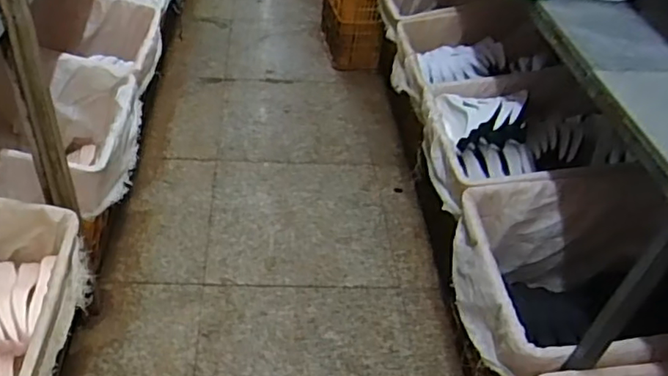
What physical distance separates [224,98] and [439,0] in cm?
108.9

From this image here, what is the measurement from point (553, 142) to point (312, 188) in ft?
2.82

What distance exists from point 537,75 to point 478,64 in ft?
0.82

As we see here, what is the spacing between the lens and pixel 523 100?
165.1 cm

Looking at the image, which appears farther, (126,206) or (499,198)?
(126,206)

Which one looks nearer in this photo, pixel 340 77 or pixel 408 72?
pixel 408 72

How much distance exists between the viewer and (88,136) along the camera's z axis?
175.2cm

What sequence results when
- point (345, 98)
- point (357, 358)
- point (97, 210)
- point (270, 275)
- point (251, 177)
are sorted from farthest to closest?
1. point (345, 98)
2. point (251, 177)
3. point (270, 275)
4. point (357, 358)
5. point (97, 210)

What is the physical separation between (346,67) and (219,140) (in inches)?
33.60

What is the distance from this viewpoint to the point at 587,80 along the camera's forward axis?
3.602ft

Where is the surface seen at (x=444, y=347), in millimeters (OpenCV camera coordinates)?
(315, 458, 1698)

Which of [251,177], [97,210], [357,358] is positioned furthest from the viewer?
[251,177]

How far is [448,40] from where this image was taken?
7.483ft

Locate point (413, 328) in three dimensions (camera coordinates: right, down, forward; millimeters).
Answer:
(235, 419, 1747)

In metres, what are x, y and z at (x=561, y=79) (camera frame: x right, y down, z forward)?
(0.665, -0.318, 1.800)

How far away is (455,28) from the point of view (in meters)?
2.26

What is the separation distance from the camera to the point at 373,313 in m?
1.78

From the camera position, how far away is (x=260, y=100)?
2.65 m

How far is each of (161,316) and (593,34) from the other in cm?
128.8

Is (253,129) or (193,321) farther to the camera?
(253,129)

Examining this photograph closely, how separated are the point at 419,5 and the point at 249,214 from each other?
1.31 m

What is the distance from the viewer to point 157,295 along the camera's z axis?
170.0 centimetres

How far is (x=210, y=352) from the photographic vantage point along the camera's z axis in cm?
158.8
